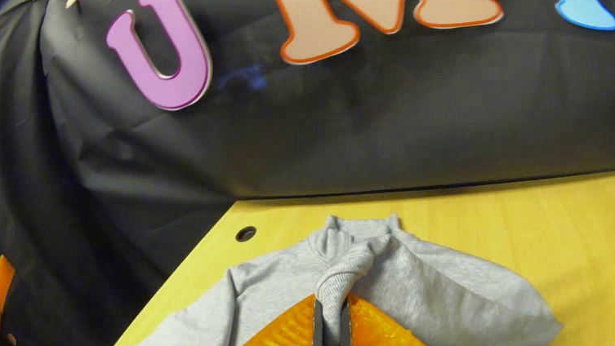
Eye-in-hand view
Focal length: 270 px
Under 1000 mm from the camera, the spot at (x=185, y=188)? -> yes
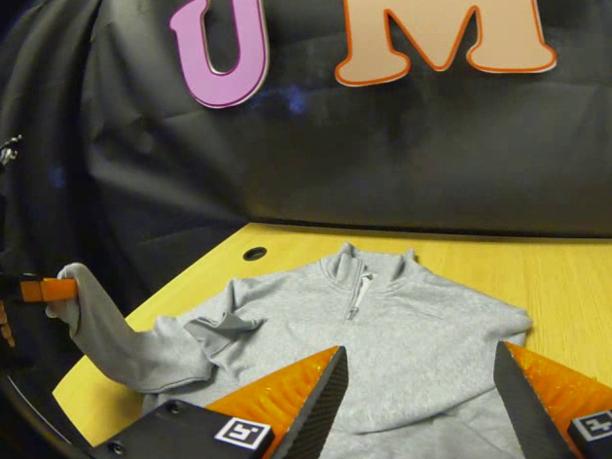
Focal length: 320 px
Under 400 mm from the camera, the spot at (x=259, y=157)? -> no
